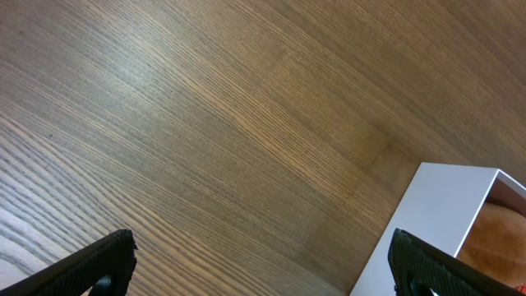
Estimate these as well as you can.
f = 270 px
In this image, the brown plush sits on the gripper's right.
The gripper, to aim squarely at the brown plush, must move in the image down.
The estimated depth of the brown plush from the camera is 26 centimeters.
